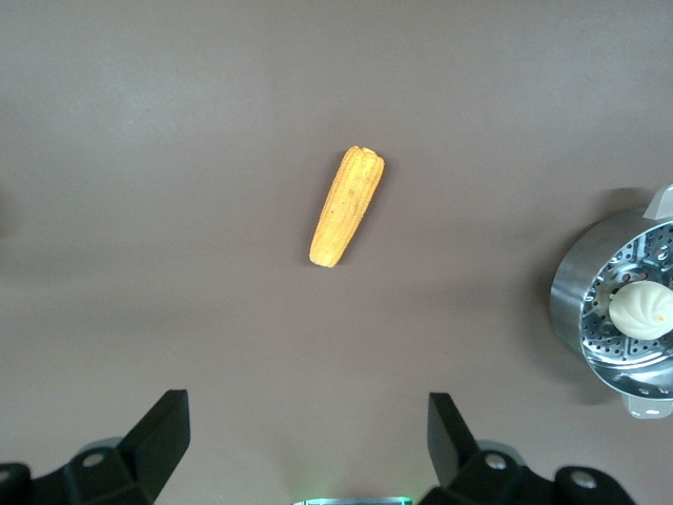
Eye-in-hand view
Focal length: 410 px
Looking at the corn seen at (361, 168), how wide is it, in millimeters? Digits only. 49
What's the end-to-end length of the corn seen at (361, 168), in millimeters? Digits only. 156
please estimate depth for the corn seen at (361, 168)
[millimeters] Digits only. 482
